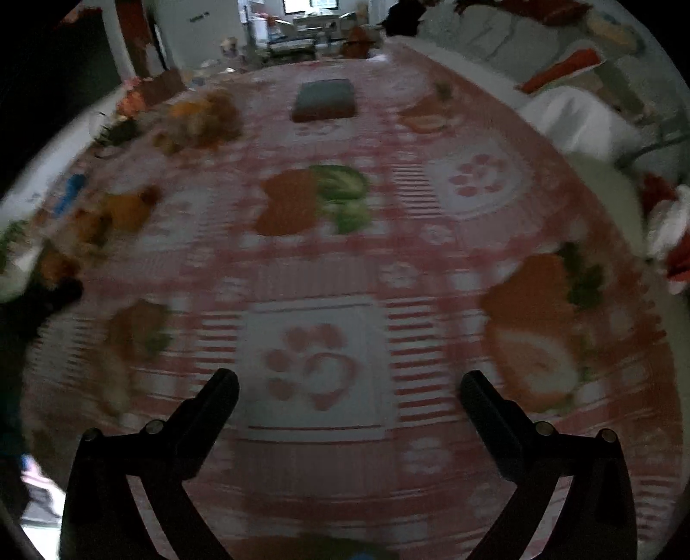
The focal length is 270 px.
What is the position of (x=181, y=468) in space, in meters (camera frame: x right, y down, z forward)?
(-0.046, 0.048, 0.051)

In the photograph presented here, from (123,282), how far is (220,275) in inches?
3.85

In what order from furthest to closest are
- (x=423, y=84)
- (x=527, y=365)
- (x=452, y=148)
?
1. (x=423, y=84)
2. (x=452, y=148)
3. (x=527, y=365)

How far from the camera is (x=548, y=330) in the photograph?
0.110 meters

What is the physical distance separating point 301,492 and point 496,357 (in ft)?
0.378

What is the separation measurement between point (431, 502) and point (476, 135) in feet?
0.822

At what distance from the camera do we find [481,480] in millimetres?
90

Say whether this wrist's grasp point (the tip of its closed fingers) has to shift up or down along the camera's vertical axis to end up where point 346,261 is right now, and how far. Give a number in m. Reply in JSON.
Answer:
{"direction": "up", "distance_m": 0.056}

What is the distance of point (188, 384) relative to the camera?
12.2 cm

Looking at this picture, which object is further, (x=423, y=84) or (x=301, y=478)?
(x=423, y=84)

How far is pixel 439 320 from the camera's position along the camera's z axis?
13.2 centimetres

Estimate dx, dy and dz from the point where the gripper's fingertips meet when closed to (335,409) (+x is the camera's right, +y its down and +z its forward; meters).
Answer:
(-0.007, 0.017, -0.014)

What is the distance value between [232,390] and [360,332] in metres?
0.068

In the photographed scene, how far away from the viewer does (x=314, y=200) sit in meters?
0.179

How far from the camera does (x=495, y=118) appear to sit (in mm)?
146

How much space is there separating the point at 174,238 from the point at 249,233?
2.68 inches

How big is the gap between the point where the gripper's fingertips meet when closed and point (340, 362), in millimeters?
7

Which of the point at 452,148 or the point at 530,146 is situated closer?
the point at 530,146

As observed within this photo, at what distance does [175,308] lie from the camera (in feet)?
0.472

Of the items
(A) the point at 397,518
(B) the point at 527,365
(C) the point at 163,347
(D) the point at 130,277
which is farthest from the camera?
(D) the point at 130,277

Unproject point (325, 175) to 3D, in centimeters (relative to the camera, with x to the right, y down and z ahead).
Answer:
(-1.8, -9.3, 19.3)

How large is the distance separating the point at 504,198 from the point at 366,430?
0.534 ft

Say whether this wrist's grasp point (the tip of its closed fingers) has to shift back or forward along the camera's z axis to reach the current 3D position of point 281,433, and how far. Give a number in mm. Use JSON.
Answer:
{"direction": "back", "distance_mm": 19}

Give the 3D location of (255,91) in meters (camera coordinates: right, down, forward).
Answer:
(-0.155, -0.340, 0.331)

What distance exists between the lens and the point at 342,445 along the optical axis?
106 mm

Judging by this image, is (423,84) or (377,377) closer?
(377,377)

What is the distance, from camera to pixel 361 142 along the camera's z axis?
0.711 feet
